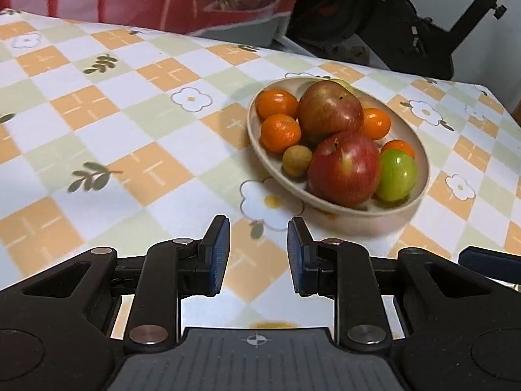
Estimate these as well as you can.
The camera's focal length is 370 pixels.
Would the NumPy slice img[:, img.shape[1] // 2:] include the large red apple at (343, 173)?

Yes.

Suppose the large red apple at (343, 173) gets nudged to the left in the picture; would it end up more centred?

Yes.

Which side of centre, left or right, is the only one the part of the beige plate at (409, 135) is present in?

Right.

